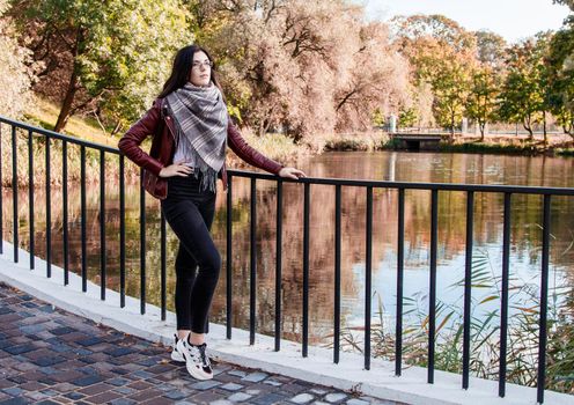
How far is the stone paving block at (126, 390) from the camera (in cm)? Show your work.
Opposite edges: (114, 388), (136, 392)
True size ≈ 9.9 cm
Size in the image = √((136 - 114)² + (392 - 388)²) = 22 px
Focal length ≈ 740 px
Distance = focal length × true size / size in the image = 740 × 9.9 / 22 = 333.0 cm
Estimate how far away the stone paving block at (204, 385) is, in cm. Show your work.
Opposite edges: (190, 385), (221, 383)
True size ≈ 14.5 cm
Size in the image = √((221 - 190)² + (385 - 383)²) = 31 px
Distance = focal length × true size / size in the image = 740 × 14.5 / 31 = 346.1 cm
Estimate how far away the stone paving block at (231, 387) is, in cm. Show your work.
Opposite edges: (219, 386), (243, 387)
True size ≈ 11.0 cm
Size in the image = √((243 - 219)² + (387 - 386)²) = 24 px
Distance = focal length × true size / size in the image = 740 × 11.0 / 24 = 339.2 cm
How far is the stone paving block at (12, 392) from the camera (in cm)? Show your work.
Opposite edges: (0, 391), (22, 391)
True size ≈ 9.8 cm
Size in the image = 22 - 0 = 22 px
Distance = focal length × true size / size in the image = 740 × 9.8 / 22 = 329.6 cm
